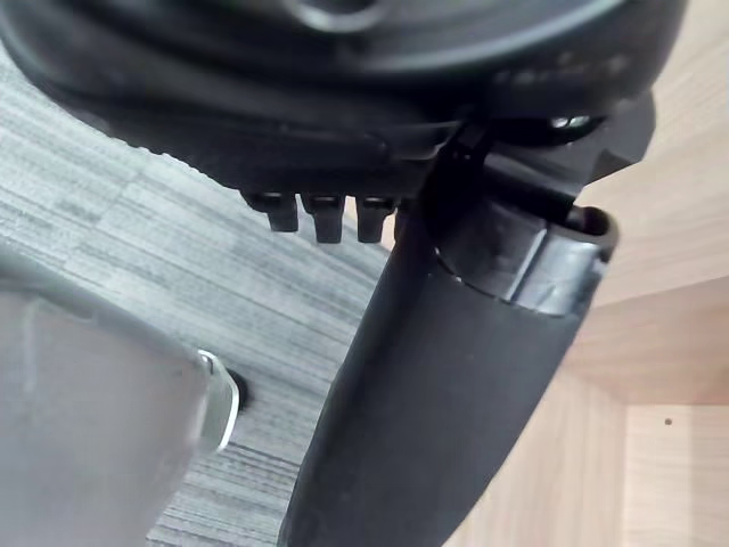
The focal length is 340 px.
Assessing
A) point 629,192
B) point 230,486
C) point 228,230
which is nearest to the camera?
point 629,192

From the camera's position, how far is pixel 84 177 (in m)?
0.460

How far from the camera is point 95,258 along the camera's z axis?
442 millimetres

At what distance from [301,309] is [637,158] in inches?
19.64

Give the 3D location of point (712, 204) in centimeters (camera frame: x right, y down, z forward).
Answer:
(28.3, -7.3, 28.3)

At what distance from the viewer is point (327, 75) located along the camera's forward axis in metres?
0.041

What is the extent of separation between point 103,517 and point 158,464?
0.022 m

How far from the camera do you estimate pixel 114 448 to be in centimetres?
11.3

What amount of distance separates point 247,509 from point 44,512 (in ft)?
1.337

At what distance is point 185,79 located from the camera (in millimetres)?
41

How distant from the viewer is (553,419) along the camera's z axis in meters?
0.589

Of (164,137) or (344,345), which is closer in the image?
(164,137)

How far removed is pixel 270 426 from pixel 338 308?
0.201 m

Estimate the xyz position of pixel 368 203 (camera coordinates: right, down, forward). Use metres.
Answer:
(-0.003, -0.031, 0.118)

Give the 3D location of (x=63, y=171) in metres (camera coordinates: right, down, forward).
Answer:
(-0.416, -0.159, 0.452)

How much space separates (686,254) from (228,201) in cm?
57.5

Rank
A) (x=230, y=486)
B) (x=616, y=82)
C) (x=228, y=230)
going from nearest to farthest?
(x=616, y=82) → (x=230, y=486) → (x=228, y=230)

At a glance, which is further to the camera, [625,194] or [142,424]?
[625,194]

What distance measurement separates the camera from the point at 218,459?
0.442 m

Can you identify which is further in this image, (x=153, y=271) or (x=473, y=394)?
(x=153, y=271)

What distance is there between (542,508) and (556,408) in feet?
0.521

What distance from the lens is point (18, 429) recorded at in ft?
0.299

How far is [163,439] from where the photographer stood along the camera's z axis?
0.413ft
